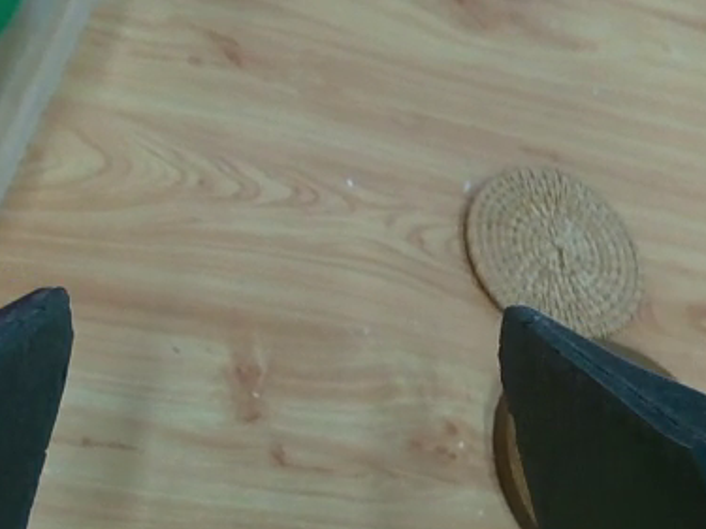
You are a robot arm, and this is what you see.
Checking point (196, 432) against point (650, 390), the one with less depth is point (650, 390).
In this image, the depth of point (505, 490) is roughly 12.8 inches.
Checking point (292, 422) against point (217, 87), the farther from the camera turns out to be point (217, 87).
In this image, the depth of point (294, 55) is roughly 15.5 inches.
Point (688, 351) sits 15.3 inches from the camera.
